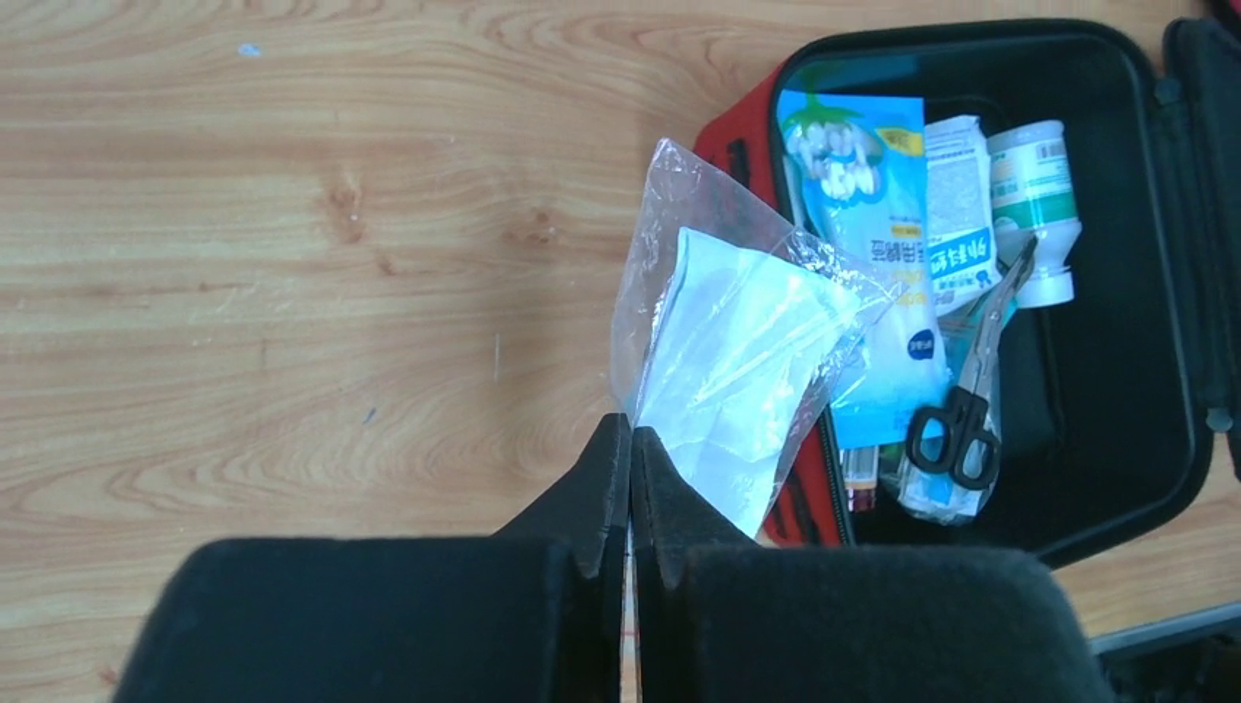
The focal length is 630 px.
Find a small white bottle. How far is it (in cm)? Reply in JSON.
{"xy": [1032, 182], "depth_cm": 34.2}
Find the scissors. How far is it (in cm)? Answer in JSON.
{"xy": [963, 413], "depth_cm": 32.2}
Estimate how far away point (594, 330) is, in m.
0.323
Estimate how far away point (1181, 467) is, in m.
0.327
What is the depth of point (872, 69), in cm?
29.3
